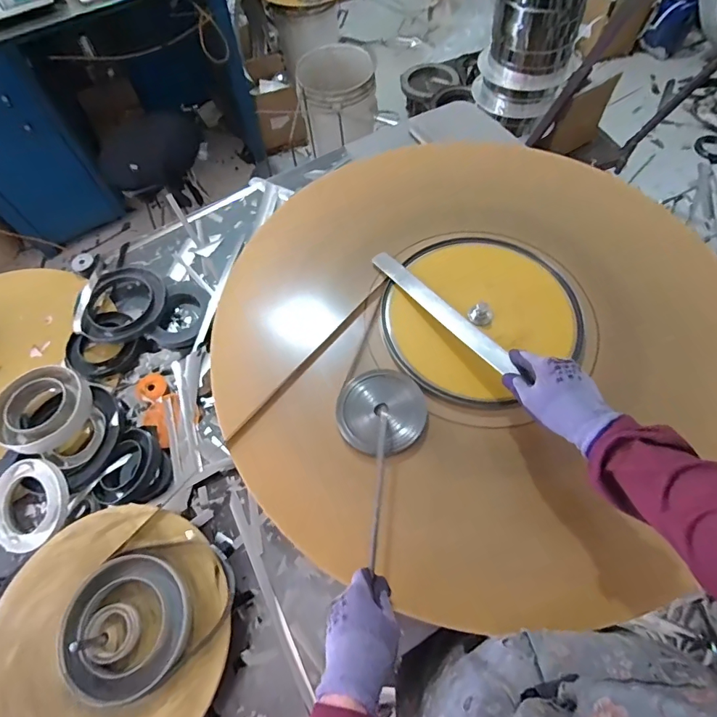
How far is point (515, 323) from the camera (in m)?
0.65
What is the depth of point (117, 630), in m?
0.49
